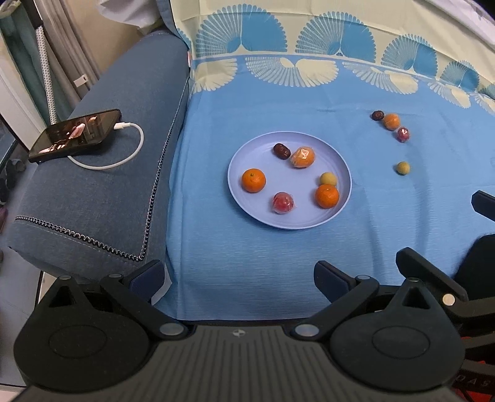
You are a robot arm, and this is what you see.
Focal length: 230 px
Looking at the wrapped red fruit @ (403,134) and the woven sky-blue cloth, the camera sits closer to the woven sky-blue cloth.
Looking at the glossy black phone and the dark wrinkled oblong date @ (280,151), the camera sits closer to the glossy black phone.
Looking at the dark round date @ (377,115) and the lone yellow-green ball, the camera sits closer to the lone yellow-green ball.
